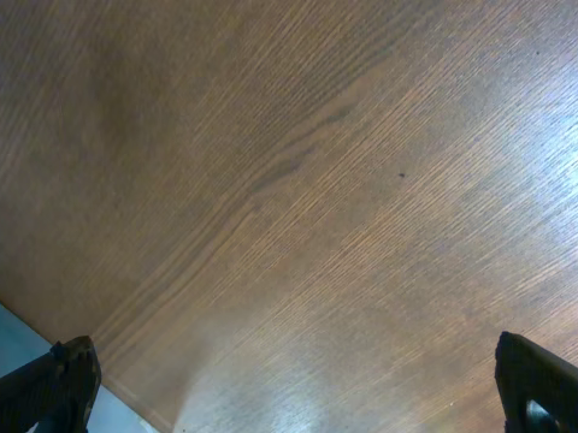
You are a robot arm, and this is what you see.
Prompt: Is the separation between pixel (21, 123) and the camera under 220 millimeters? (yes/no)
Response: No.

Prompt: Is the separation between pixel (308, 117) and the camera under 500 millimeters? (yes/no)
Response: Yes.

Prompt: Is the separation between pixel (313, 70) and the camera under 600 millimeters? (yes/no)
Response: Yes.

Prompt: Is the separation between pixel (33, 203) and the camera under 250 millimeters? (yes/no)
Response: No.

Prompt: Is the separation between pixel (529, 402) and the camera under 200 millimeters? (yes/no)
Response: Yes.

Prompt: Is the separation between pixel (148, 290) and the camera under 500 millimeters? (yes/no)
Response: Yes.

